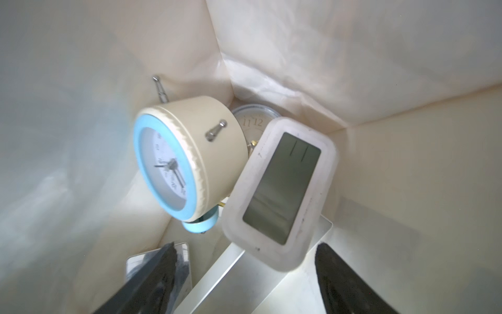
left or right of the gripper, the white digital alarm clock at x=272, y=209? right
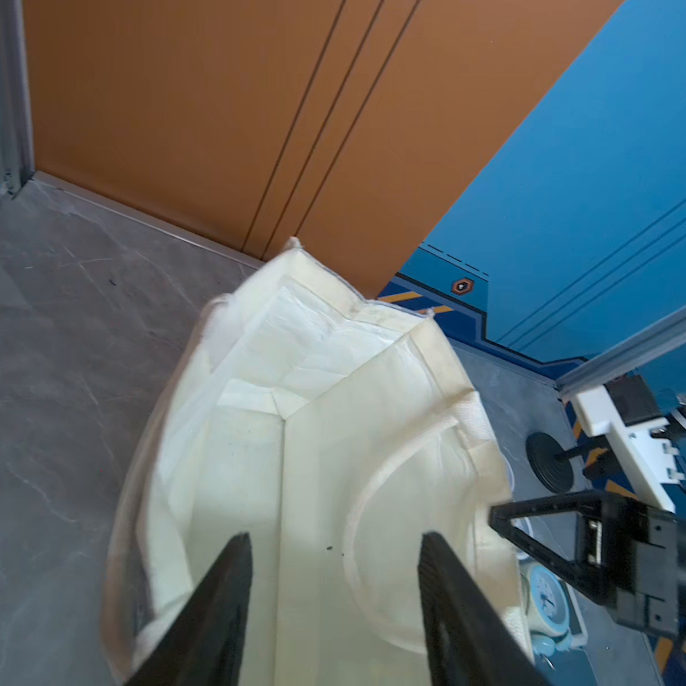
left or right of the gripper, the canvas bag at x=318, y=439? left
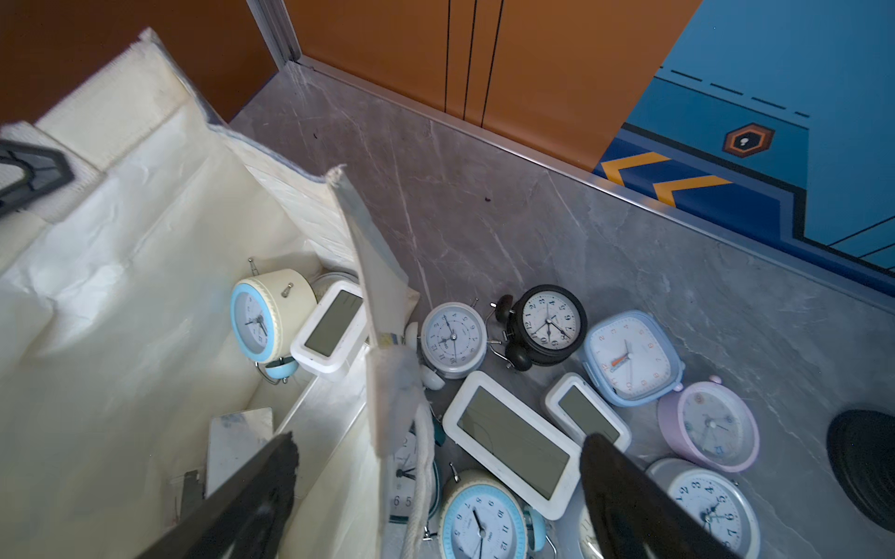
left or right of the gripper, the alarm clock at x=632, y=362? right
